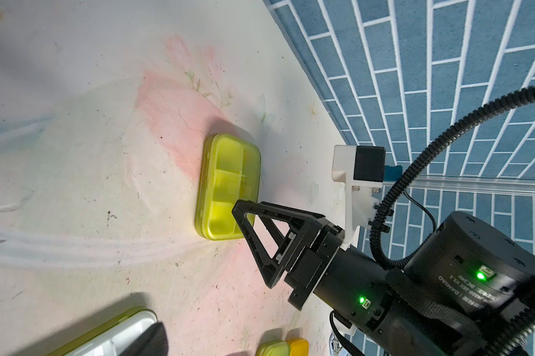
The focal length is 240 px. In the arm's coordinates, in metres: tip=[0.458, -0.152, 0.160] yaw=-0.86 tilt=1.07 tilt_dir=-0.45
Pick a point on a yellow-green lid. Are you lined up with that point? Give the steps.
Yellow-green lid: at (229, 182)
Where the gripper would land if lowered vertically: (98, 251)
Gap right in the image ≈ 0.111 m
Gap up in the image ≈ 0.036 m
Image right, in the arm's axes = (cos(yaw), sin(yaw)) = (cos(-0.86), sin(-0.86)) = (0.652, -0.758)
Image up, in the arm's axes = (-sin(yaw), cos(yaw)) = (0.758, 0.652)
Move = gap right × image right + gap up × image up = 0.111 × (0.652, -0.758) + 0.036 × (0.758, 0.652) = (0.100, -0.061) m
Target = tip + move = (0.458, -0.152) + (0.100, -0.061) = (0.558, -0.213) m
Length of the move = √(0.100² + (-0.061)²) = 0.117 m
Lined up (within 0.02 m)? 0.117 ≥ 0.02, so no
